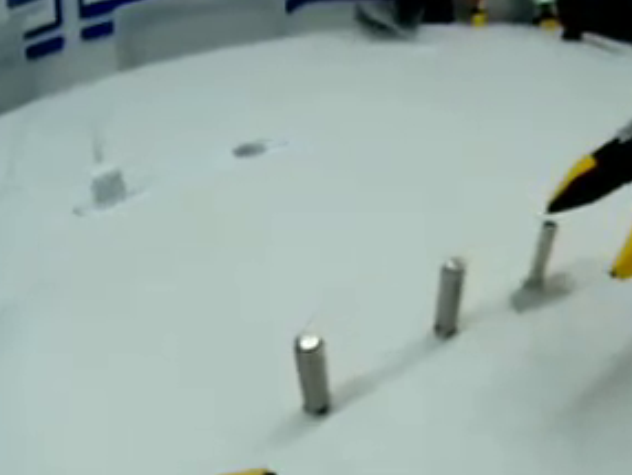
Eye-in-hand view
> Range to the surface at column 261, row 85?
Around 76.3 cm.
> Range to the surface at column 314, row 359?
Around 22.6 cm.
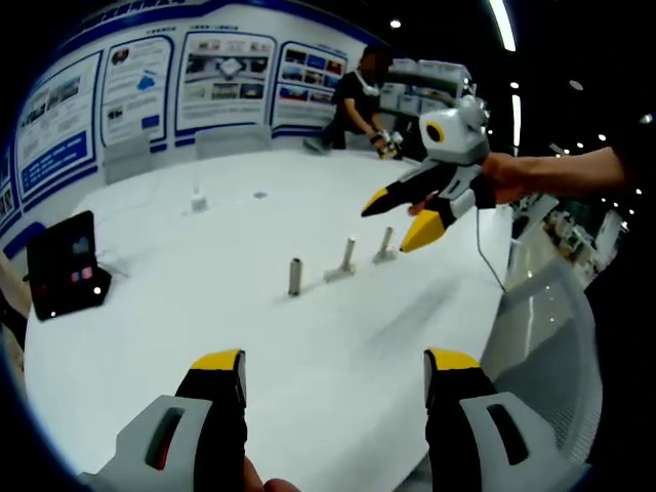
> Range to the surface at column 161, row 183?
Around 56.5 cm.
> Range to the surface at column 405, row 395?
Around 19.1 cm.
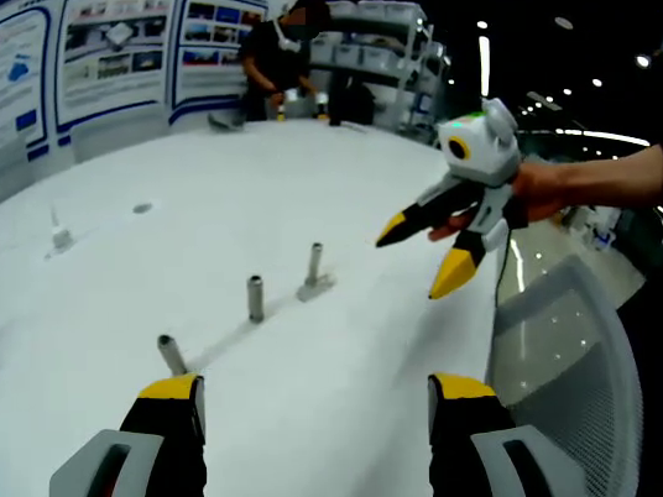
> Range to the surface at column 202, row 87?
Around 180.2 cm.
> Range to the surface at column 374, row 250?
Around 41.7 cm.
